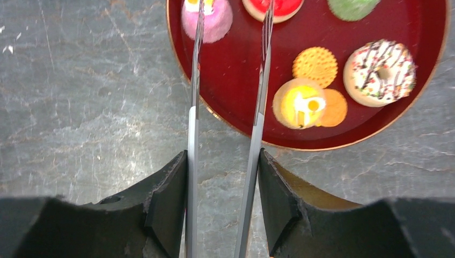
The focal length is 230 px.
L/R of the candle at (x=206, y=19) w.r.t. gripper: left
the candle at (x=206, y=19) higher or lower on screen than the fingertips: higher
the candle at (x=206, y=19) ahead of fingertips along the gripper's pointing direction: 15.5 cm
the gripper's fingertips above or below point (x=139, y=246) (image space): above
